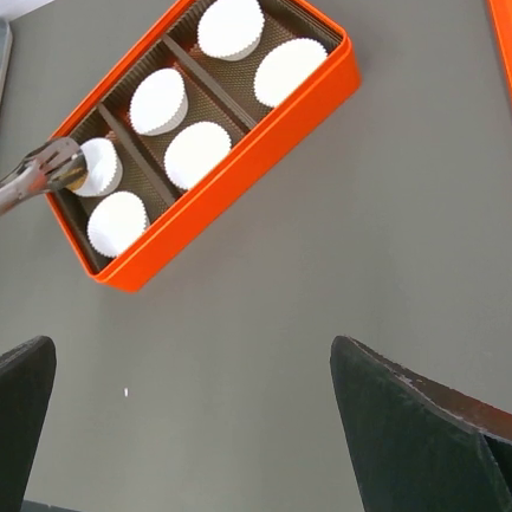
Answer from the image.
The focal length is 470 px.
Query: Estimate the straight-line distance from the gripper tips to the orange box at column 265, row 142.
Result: ~311 mm
